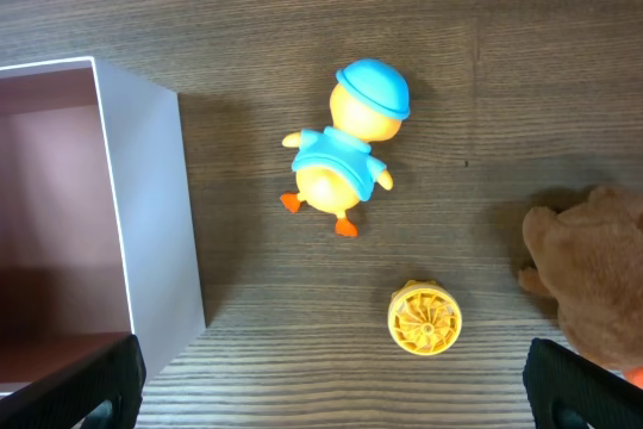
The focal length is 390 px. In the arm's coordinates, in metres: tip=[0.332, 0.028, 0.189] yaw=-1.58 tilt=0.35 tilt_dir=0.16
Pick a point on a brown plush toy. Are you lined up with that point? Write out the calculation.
Brown plush toy: pixel (619, 250)
Going straight down, the gripper lands at: (354, 237)
Offset right in the image ≈ 0.144 m
Offset up in the image ≈ 0.006 m (as if seen from straight overhead; perspective puts the point's pixel below the landing spot)
Image right, in the arm's axes = (cos(yaw), sin(yaw)) = (cos(-1.58), sin(-1.58)) = (-0.009, -1.000)
Image up, in the arm's axes = (-sin(yaw), cos(yaw)) = (1.000, -0.009)
Move = offset right * image right + offset up * image up = 0.144 * (-0.009, -1.000) + 0.006 * (1.000, -0.009) = (0.005, -0.144) m
Target = tip + move = (0.332, 0.028) + (0.005, -0.144) = (0.337, -0.116) m
Length of the move = sqrt(0.005^2 + (-0.144)^2) = 0.144 m
Lined up (within 0.02 m)? 0.144 >= 0.02, so no
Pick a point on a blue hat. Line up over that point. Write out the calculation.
Blue hat: pixel (370, 79)
Going straight down, the gripper lands at: (354, 237)
Offset right in the image ≈ 0.011 m
Offset up in the image ≈ 0.105 m
Image right, in the arm's axes = (cos(yaw), sin(yaw)) = (cos(-1.58), sin(-1.58)) = (-0.009, -1.000)
Image up, in the arm's axes = (-sin(yaw), cos(yaw)) = (1.000, -0.009)
Move = offset right * image right + offset up * image up = 0.011 * (-0.009, -1.000) + 0.105 * (1.000, -0.009) = (0.105, -0.012) m
Target = tip + move = (0.332, 0.028) + (0.105, -0.012) = (0.437, 0.016) m
Length of the move = sqrt(0.105^2 + (-0.012)^2) = 0.106 m
Lined up to begin with (within 0.02 m)? 0.106 >= 0.02, so no
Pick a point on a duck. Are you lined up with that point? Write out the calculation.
Duck: pixel (338, 172)
Going straight down, the gripper lands at: (354, 237)
Offset right in the image ≈ -0.008 m
Offset up in the image ≈ 0.048 m
Image right, in the arm's axes = (cos(yaw), sin(yaw)) = (cos(-1.58), sin(-1.58)) = (-0.009, -1.000)
Image up, in the arm's axes = (-sin(yaw), cos(yaw)) = (1.000, -0.009)
Move = offset right * image right + offset up * image up = -0.008 * (-0.009, -1.000) + 0.048 * (1.000, -0.009) = (0.048, 0.008) m
Target = tip + move = (0.332, 0.028) + (0.048, 0.008) = (0.380, 0.036) m
Length of the move = sqrt(0.048^2 + 0.008^2) = 0.049 m
Lined up (within 0.02 m)? 0.049 >= 0.02, so no
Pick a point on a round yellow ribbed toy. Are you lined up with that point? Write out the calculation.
Round yellow ribbed toy: pixel (424, 309)
Going straight down, the gripper lands at: (354, 237)
Offset right in the image ≈ 0.050 m
Offset up in the image ≈ -0.047 m
Image right, in the arm's axes = (cos(yaw), sin(yaw)) = (cos(-1.58), sin(-1.58)) = (-0.009, -1.000)
Image up, in the arm's axes = (-sin(yaw), cos(yaw)) = (1.000, -0.009)
Move = offset right * image right + offset up * image up = 0.050 * (-0.009, -1.000) + (-0.047) * (1.000, -0.009) = (-0.047, -0.050) m
Target = tip + move = (0.332, 0.028) + (-0.047, -0.050) = (0.285, -0.022) m
Length of the move = sqrt((-0.047)^2 + (-0.050)^2) = 0.069 m
Lined up (within 0.02 m)? 0.069 >= 0.02, so no
